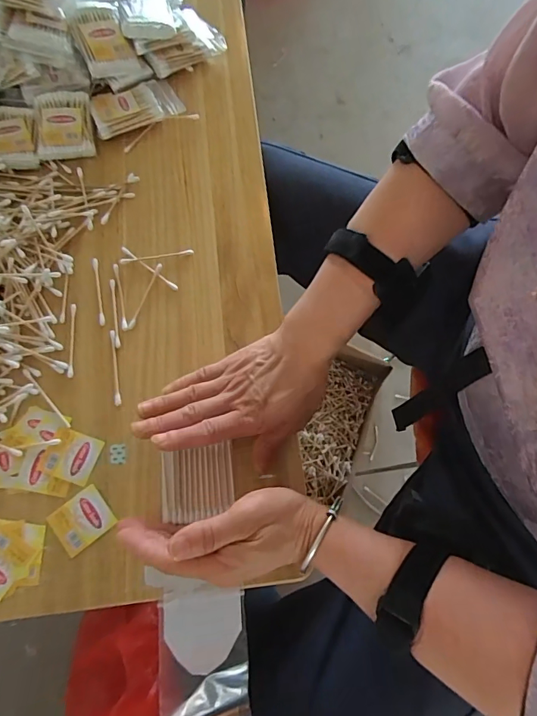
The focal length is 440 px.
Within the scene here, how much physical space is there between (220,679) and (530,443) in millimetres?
292

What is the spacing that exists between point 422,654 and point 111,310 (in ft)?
1.200

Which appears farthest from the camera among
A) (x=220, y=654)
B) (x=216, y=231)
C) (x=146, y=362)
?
(x=216, y=231)

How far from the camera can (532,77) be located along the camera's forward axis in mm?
242

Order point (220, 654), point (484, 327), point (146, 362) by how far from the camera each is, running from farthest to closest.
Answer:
point (146, 362) → point (220, 654) → point (484, 327)

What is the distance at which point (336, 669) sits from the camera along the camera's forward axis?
402 millimetres

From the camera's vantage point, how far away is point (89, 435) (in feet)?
1.287

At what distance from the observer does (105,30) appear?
0.458 metres

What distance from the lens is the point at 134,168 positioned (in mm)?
469

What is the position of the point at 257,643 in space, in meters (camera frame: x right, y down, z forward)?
(-0.011, 0.278, 0.442)

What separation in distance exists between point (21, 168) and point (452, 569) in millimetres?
538

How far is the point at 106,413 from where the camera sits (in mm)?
397

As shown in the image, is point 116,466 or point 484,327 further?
point 116,466

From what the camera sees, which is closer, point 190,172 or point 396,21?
point 190,172

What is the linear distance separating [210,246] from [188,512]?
0.259m

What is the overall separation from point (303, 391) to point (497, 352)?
145 millimetres

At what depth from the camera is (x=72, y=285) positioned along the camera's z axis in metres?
0.428

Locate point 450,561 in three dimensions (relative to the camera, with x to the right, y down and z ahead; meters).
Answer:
(0.123, 0.137, 0.302)

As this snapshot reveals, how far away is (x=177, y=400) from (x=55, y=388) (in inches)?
4.73

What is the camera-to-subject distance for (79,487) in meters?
0.380

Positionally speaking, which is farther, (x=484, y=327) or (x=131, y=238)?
(x=131, y=238)

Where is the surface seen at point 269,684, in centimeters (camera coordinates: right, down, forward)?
(0.1, 29.5, 41.3)

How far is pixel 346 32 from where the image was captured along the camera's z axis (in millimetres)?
1173
